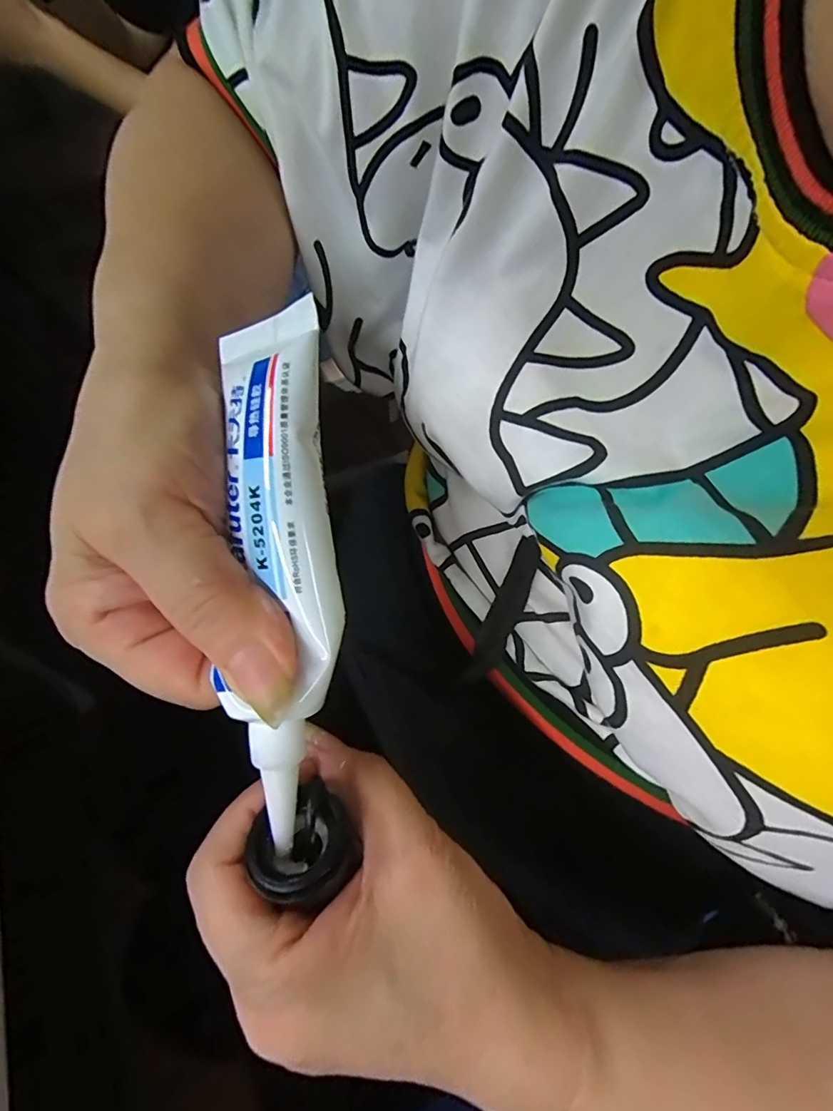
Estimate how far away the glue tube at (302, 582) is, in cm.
13.5
